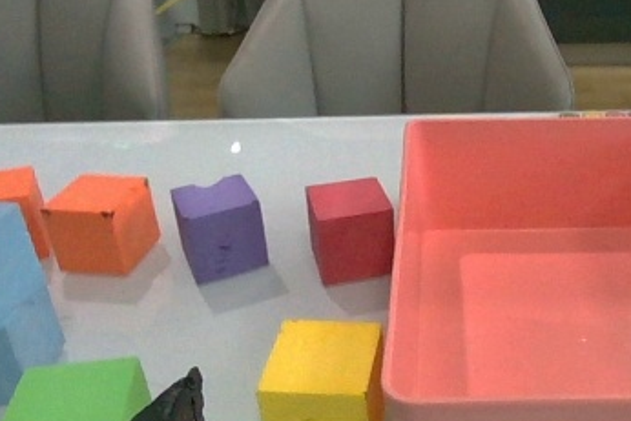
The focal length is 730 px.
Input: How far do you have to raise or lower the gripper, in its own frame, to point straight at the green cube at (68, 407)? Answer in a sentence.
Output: The up/down offset of the green cube at (68, 407) from the tool axis, in the tool frame, is 20.2 cm down.
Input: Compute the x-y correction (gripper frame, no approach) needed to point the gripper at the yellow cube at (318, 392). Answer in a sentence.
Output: It's 5.9 cm to the left and 19.7 cm down.
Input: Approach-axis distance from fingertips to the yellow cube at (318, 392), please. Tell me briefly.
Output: Around 20.9 cm forward.
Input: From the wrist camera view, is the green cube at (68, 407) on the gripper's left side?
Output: yes
